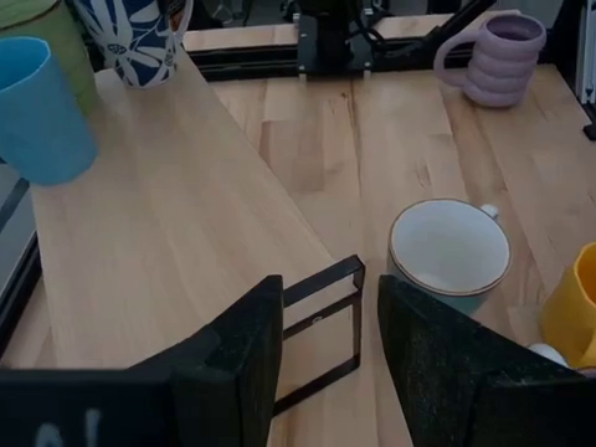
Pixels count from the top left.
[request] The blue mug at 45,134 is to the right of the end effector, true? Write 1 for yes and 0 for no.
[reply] 0
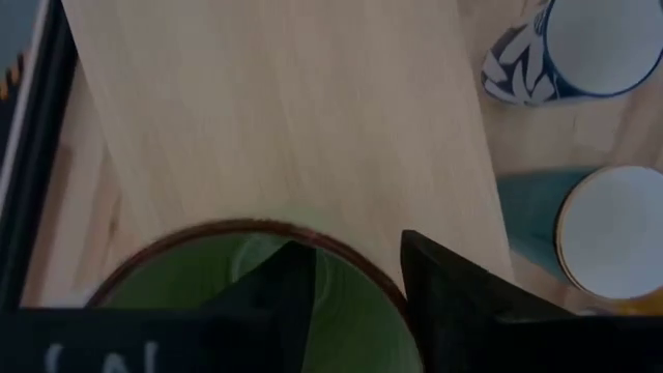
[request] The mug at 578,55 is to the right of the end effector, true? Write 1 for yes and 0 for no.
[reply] 1
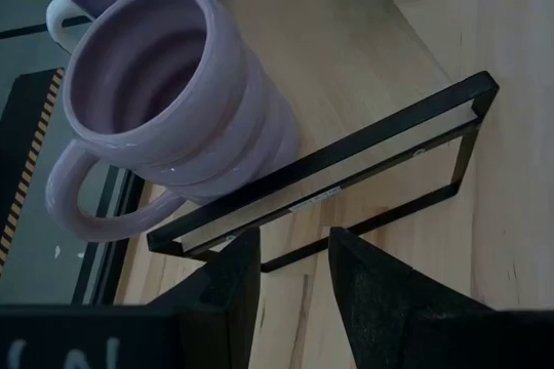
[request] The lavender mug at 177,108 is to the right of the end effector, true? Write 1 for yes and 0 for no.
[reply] 0
